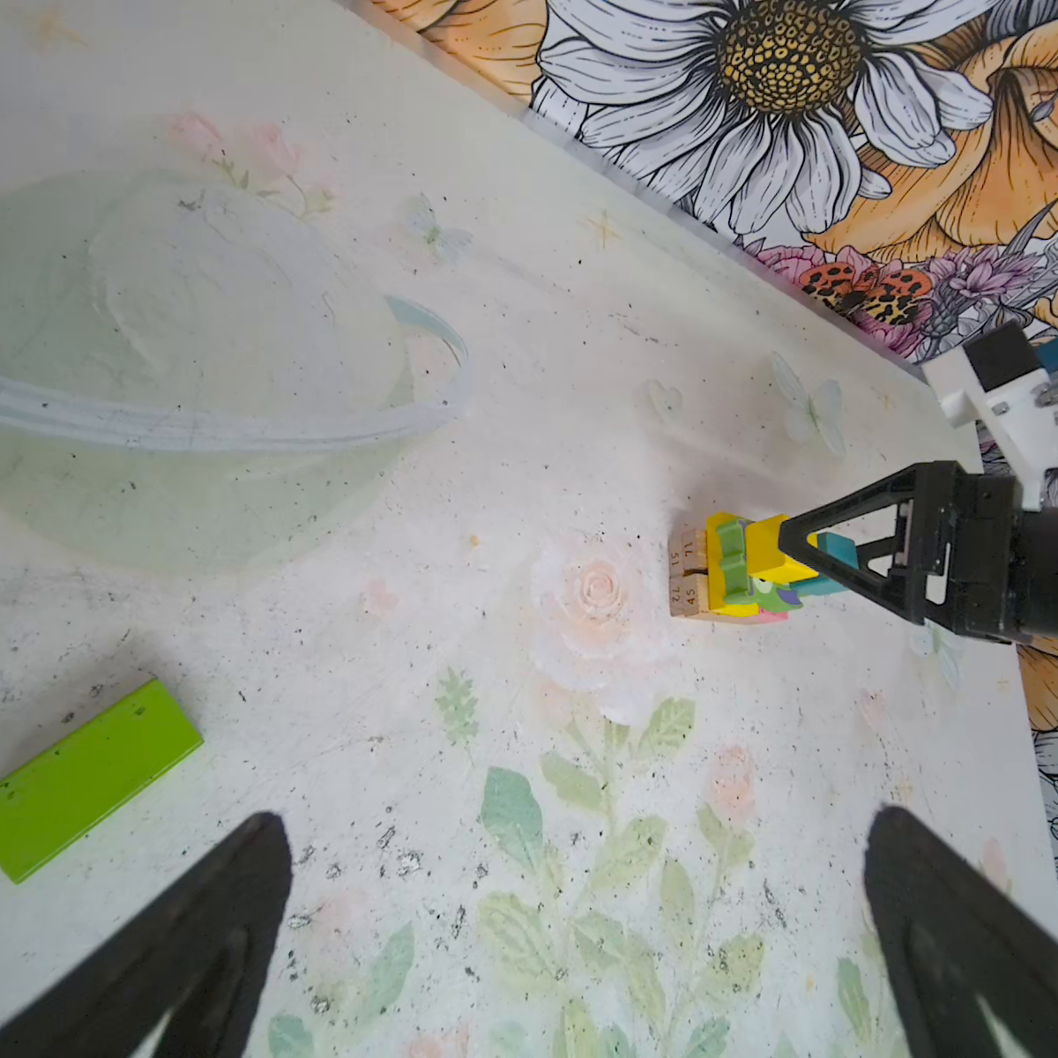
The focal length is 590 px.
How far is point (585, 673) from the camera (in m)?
0.355
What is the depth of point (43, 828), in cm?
19.5
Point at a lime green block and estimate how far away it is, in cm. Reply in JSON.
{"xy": [35, 813], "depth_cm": 19.5}
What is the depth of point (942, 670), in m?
0.571
